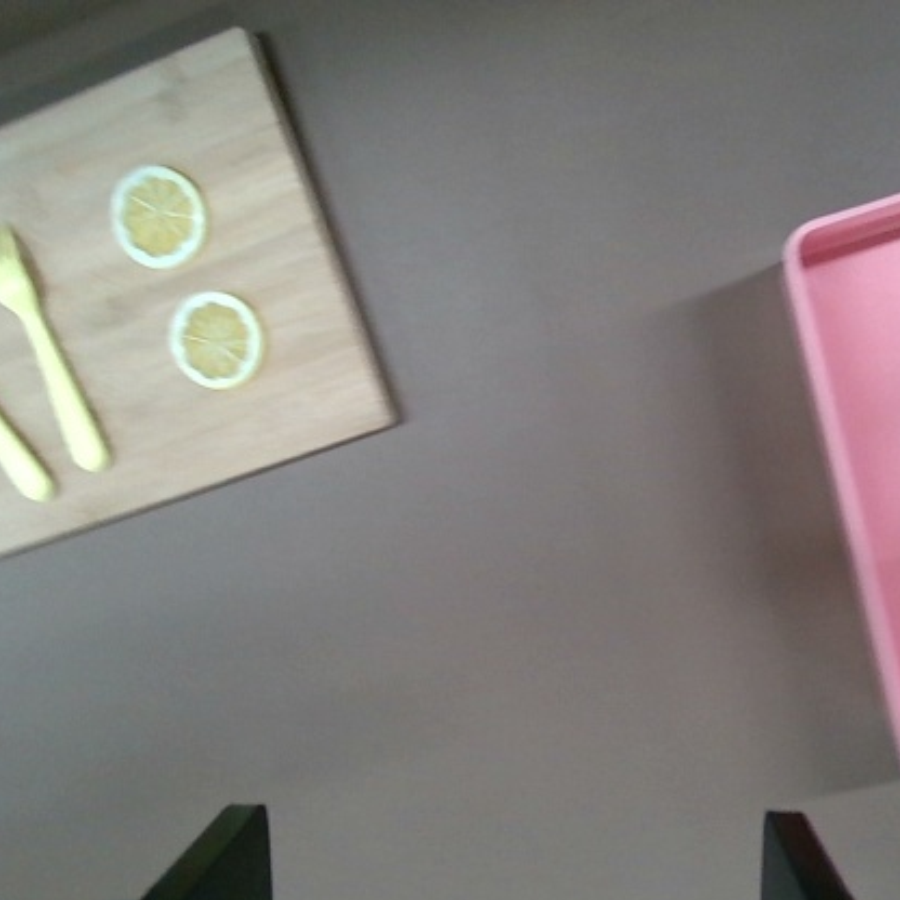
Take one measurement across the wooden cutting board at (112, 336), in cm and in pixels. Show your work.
Actual span ≈ 24.4 cm
Endpoints: (30, 118), (173, 496)
Apparent span = √((173 − 30)² + (496 − 118)²) = 404 px
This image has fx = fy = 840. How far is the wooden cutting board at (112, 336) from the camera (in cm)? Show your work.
Distance from the camera = focal length × actual span ÷ apparent span = 840 × 24.4 ÷ 404 = 50.7 cm
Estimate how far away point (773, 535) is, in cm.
52.2
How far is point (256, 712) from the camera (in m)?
0.592
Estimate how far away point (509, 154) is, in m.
0.487
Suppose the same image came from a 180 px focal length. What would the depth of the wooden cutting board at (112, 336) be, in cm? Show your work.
Distance from the camera = focal length × actual span ÷ apparent span = 180 × 24.4 ÷ 404 = 10.9 cm
